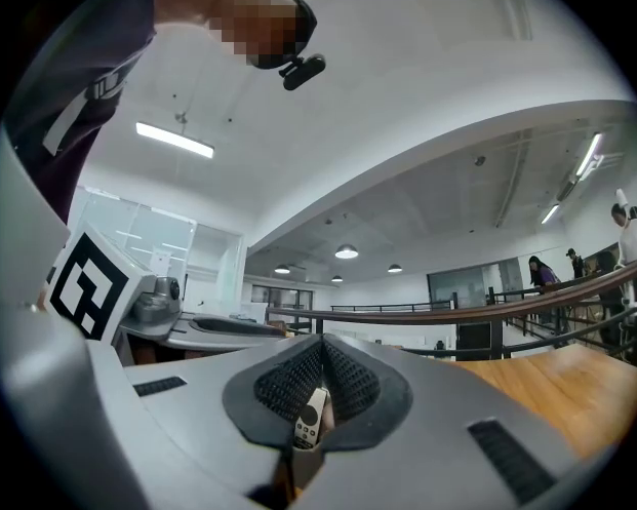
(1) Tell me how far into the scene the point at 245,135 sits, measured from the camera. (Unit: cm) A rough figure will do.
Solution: 220 cm
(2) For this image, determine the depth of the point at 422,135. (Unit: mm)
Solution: 1028 mm
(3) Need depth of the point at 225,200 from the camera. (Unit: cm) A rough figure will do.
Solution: 324 cm
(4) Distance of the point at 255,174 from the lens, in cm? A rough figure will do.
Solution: 301 cm
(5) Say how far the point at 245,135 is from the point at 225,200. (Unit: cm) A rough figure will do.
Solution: 161 cm
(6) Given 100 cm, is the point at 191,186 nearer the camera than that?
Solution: no
